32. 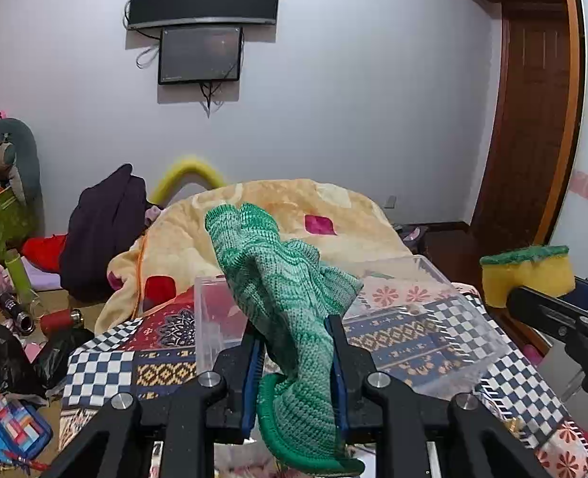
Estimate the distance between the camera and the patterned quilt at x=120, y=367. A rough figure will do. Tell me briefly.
Estimated at 24 cm.
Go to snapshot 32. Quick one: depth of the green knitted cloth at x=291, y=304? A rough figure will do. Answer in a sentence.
The depth is 10 cm.
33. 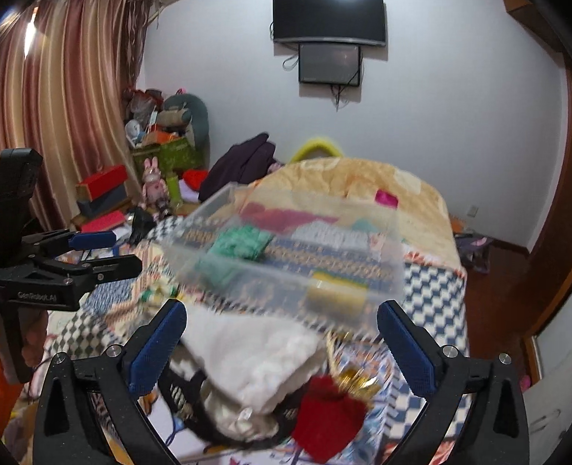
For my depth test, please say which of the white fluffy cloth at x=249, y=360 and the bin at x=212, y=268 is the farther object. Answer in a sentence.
The bin is further away.
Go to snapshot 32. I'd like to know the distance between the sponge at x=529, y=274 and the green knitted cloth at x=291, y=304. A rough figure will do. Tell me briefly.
Around 13 cm.
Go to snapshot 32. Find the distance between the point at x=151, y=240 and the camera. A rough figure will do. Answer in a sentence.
The point at x=151, y=240 sits about 69 cm away.
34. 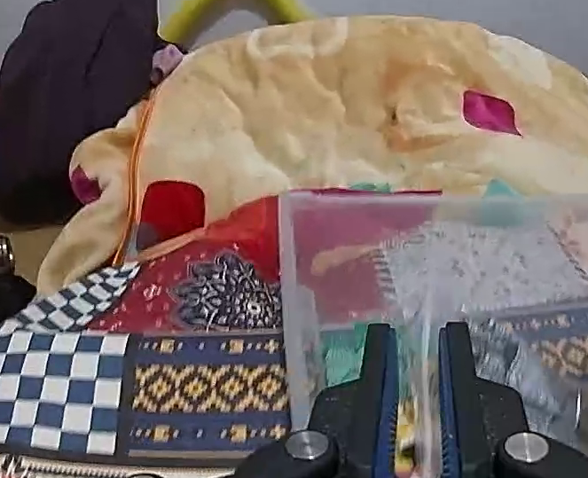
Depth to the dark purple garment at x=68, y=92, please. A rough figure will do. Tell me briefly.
Around 69 cm.
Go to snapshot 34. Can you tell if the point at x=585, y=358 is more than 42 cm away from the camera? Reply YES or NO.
NO.
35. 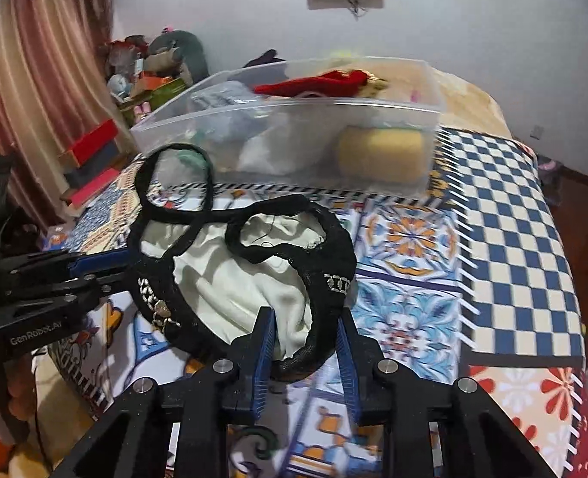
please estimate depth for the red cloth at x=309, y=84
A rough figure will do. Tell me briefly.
Approximately 15 cm.
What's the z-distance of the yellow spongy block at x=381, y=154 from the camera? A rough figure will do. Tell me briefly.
Somewhere near 16 cm.
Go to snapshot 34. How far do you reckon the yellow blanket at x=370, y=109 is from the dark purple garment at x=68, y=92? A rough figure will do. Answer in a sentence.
It's about 42 cm.
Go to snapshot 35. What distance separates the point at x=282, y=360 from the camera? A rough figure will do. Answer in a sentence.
I'd estimate 11 cm.
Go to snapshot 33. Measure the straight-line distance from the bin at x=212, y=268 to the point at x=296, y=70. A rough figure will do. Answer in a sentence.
I'd say 154 cm.
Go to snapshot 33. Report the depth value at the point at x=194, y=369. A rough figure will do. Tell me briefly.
Estimated at 14 cm.
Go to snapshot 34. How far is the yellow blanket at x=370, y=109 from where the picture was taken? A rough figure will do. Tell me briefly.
Approximately 71 cm.
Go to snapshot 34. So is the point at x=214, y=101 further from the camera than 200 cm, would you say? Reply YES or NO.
NO.
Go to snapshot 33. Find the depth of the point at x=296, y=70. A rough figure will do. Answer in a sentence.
It's roughly 126 cm from the lens.
